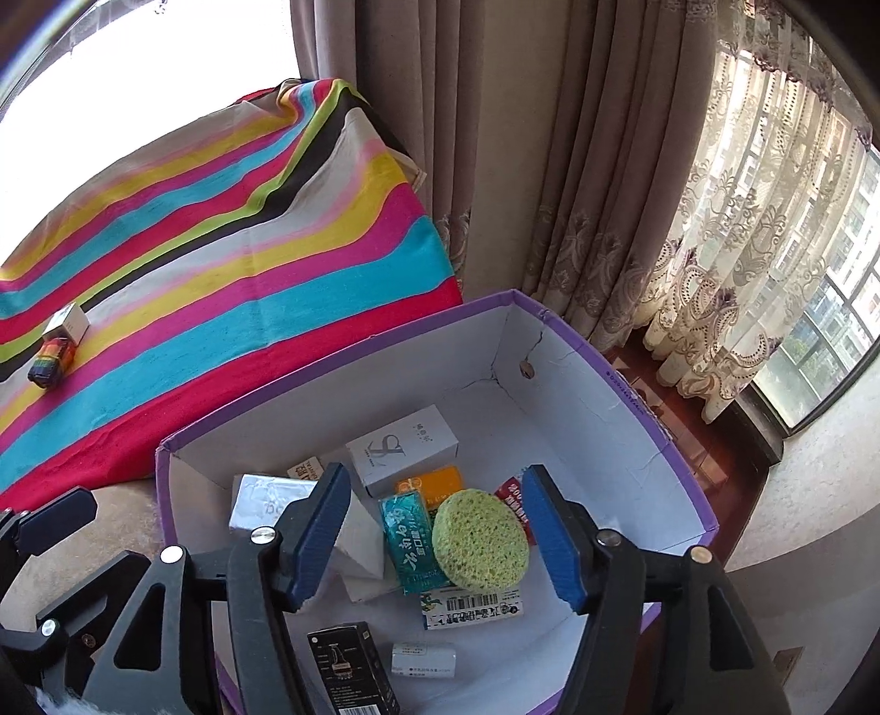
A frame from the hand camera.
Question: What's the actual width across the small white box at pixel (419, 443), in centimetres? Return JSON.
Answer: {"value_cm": 4.6}

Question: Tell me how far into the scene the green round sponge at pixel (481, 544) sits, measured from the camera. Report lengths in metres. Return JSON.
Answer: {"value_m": 0.201}

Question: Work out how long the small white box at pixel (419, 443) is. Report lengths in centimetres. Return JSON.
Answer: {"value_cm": 8.1}

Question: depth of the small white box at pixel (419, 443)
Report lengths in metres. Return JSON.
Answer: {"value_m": 0.265}

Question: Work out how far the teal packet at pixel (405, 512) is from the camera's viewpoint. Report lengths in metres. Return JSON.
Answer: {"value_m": 0.215}

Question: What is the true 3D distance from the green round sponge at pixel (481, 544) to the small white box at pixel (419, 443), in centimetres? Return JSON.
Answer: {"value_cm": 9.6}

